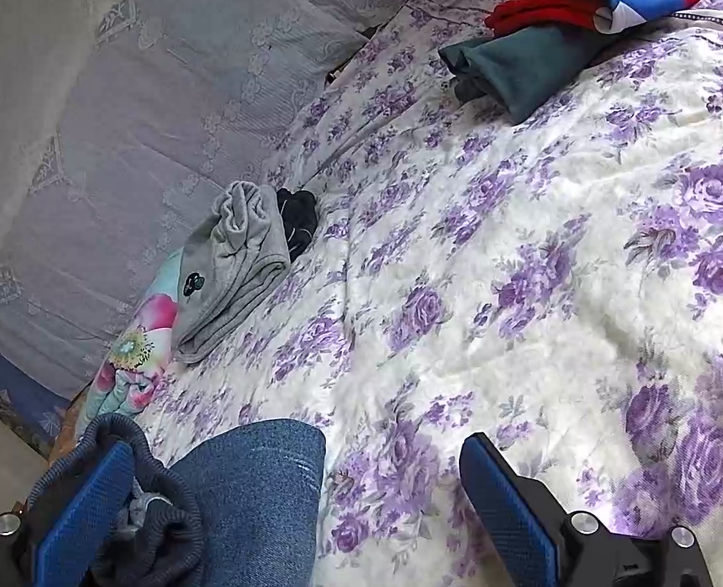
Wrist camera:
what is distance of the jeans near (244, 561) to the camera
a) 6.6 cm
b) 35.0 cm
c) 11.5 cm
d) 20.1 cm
c) 11.5 cm

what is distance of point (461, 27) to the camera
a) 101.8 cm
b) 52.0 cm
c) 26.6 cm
b) 52.0 cm

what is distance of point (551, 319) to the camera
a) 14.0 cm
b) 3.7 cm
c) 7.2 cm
a) 14.0 cm

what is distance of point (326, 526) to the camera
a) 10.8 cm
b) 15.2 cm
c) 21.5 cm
b) 15.2 cm

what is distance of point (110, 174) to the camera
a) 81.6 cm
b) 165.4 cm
a) 81.6 cm

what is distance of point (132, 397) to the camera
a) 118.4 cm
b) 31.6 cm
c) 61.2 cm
c) 61.2 cm

